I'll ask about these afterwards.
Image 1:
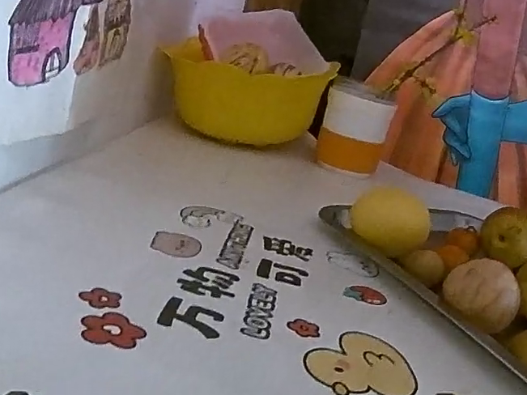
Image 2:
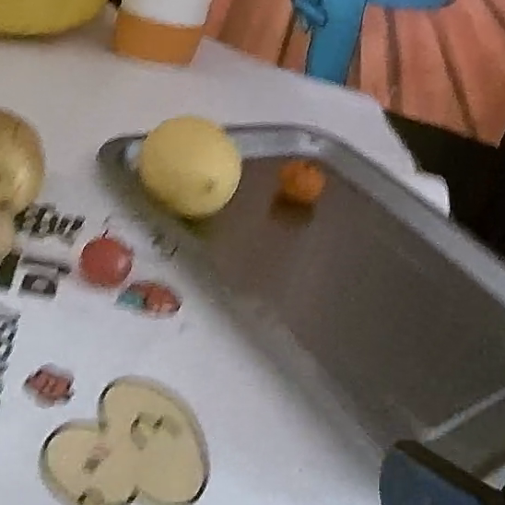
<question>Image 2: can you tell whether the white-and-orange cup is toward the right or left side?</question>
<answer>left</answer>
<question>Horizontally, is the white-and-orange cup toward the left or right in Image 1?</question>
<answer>right</answer>
